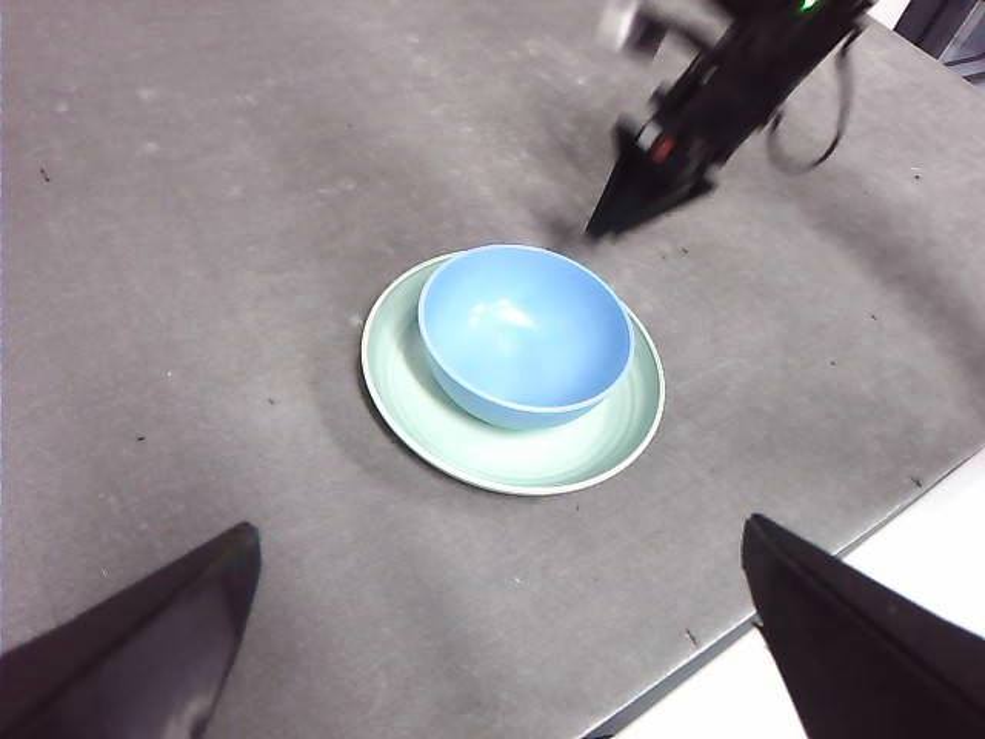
Looking down the gripper's axis, the fingertips are behind the blue bowl at (524, 330) by thirty-seven centimetres.
The gap from the gripper tips to the green plate at (404, 371) is around thirty-four centimetres.
In this image, the blue bowl at (524, 330) sits on the gripper's right.
